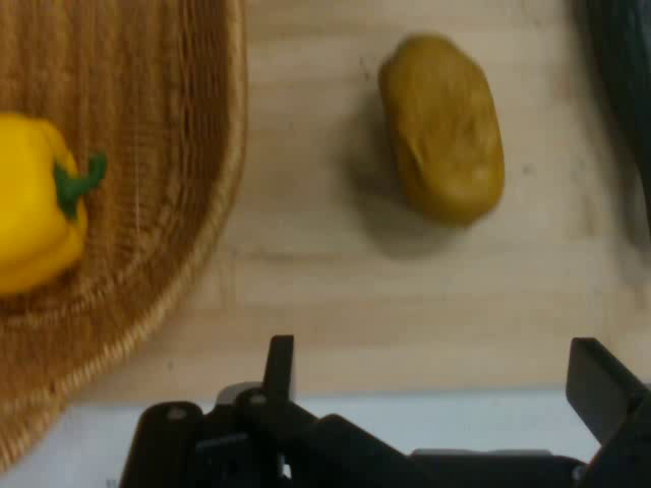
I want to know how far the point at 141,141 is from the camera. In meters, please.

approximately 0.333 meters

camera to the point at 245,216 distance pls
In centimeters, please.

approximately 32.8 centimeters

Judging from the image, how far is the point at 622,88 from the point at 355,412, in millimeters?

approximately 209 millimeters

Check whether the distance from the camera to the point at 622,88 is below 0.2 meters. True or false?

false

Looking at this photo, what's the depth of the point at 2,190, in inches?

approximately 10.2 inches

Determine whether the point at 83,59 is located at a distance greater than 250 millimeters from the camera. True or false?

true

